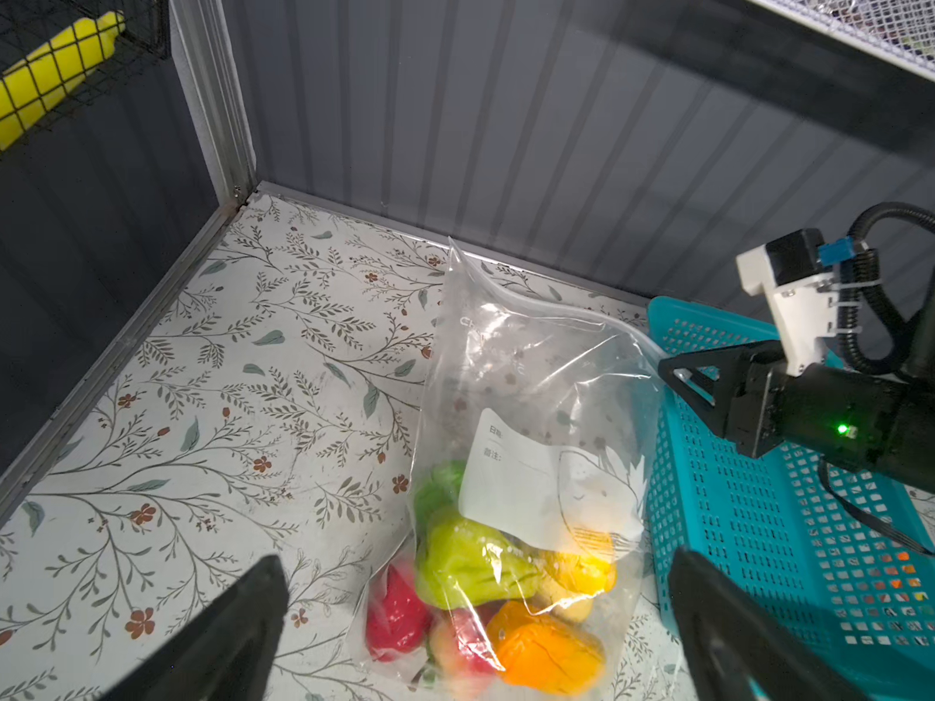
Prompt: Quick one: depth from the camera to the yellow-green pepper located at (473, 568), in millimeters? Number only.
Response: 259

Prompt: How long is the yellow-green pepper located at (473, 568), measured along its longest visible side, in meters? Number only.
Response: 0.08

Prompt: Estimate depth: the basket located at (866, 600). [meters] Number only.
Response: 0.39

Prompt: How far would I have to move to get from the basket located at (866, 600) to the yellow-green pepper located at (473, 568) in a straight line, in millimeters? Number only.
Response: 421

